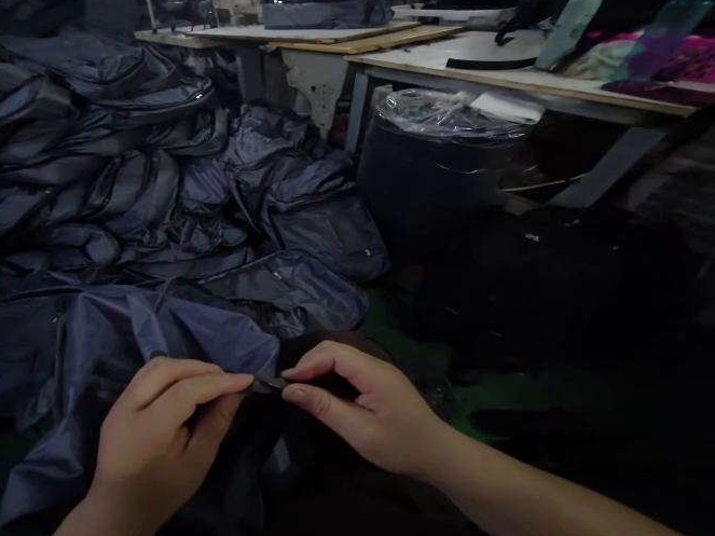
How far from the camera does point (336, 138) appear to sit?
4.208 feet

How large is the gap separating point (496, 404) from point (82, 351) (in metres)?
0.979

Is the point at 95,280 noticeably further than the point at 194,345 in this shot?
Yes

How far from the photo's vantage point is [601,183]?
912mm

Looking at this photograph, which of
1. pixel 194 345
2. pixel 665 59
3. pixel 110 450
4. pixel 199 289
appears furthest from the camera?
pixel 665 59

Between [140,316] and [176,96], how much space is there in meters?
1.168

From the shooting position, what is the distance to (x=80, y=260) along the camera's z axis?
0.941m

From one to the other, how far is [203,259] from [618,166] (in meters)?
1.135

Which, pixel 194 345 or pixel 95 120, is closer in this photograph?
pixel 194 345

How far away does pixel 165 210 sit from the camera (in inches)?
38.32

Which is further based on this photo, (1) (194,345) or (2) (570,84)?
(2) (570,84)

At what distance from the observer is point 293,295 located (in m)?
0.877

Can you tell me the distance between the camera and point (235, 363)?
25.8 cm

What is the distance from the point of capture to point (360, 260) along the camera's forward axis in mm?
1183

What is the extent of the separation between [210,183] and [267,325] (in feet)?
2.534

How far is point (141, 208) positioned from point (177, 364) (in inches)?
38.57

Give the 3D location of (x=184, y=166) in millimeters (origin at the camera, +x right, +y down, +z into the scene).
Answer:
(-631, -488, 1095)

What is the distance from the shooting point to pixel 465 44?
3.483ft

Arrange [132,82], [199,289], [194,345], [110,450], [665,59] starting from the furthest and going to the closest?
1. [132,82]
2. [665,59]
3. [199,289]
4. [194,345]
5. [110,450]

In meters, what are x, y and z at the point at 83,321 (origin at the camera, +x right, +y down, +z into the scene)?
(-0.279, 0.076, 0.308)

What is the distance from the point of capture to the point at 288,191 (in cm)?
110.0

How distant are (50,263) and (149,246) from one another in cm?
32.7

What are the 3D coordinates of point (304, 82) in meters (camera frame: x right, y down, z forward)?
(-0.186, -0.886, 1.114)
